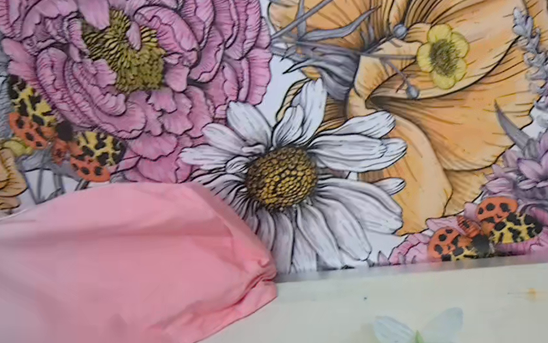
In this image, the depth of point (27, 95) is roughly 26.5 inches.
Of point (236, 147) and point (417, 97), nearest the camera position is point (417, 97).
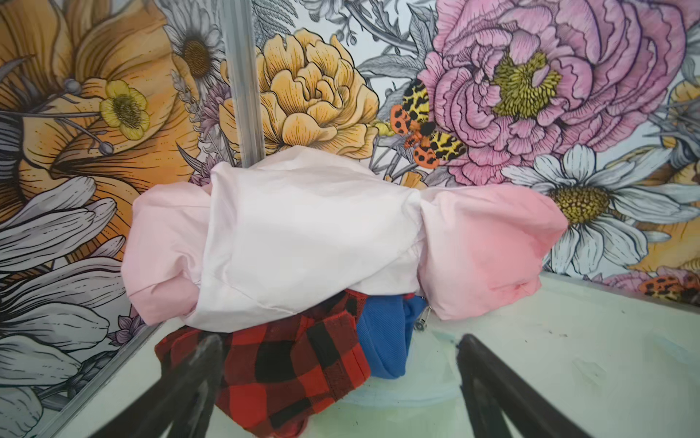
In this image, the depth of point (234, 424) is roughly 10.5 inches.
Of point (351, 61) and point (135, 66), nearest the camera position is point (135, 66).
